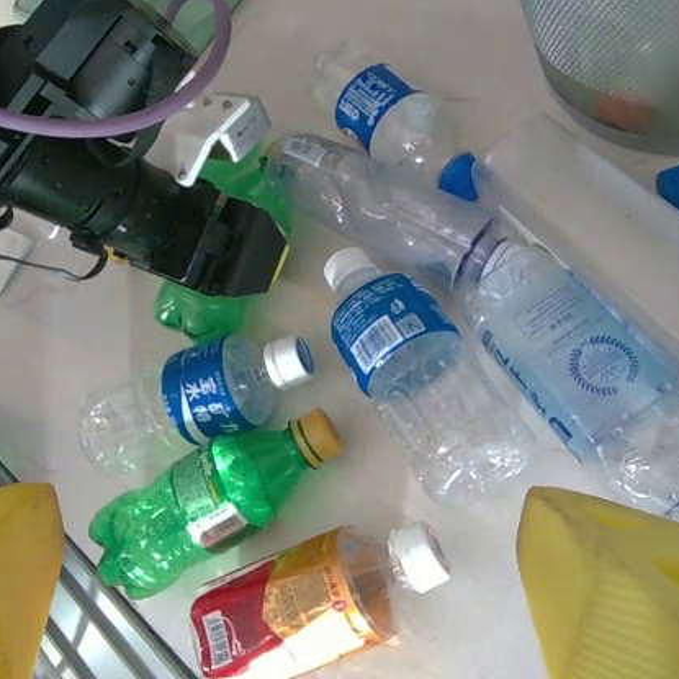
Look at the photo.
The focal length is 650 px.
[request] What is the real-world size of the green bottle at pixel (221, 494) at its longest? In centimetres, please. Format: JSON
[reply] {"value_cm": 16.4}
[request] What's the camera depth reading for the green bottle at pixel (221, 494)? In centimetres, please. Format: JSON
[reply] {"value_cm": 35.6}
[request] gripper aperture needed for the green bottle at pixel (221, 494)? In centimetres, please. Format: JSON
[reply] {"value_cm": 5.7}
[request] distance camera the blue-labelled bottle at pixel (216, 388)
In centimetres, please. Format: JSON
[reply] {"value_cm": 38.6}
